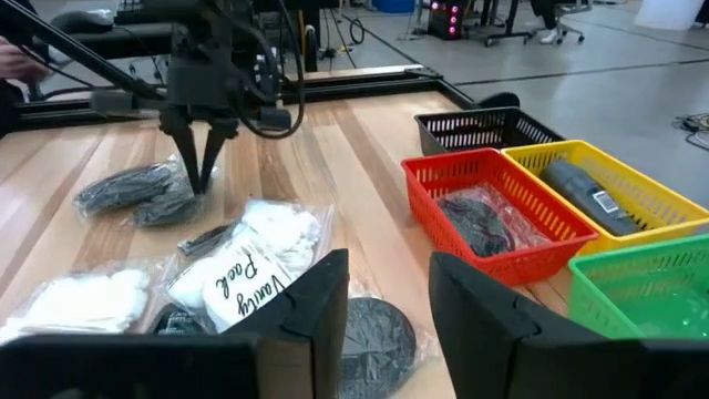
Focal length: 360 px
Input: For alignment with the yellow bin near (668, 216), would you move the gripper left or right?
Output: Right
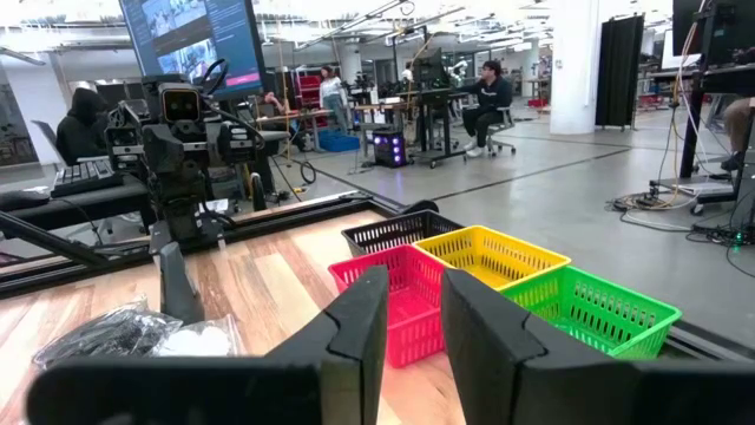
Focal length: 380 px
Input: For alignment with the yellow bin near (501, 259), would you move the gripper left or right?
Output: Right
